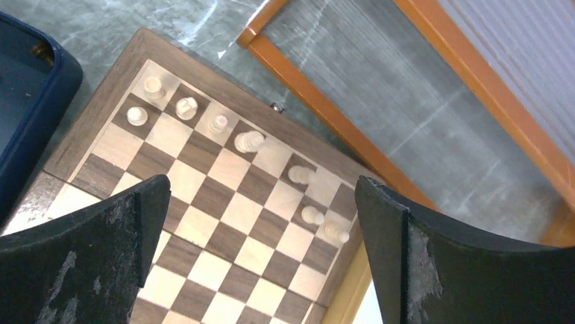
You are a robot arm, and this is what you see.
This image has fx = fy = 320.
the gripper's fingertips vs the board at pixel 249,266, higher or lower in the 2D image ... higher
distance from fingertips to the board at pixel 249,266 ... 18.2 centimeters
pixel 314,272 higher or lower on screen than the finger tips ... lower
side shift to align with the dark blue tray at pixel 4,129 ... left by 22.0 centimeters
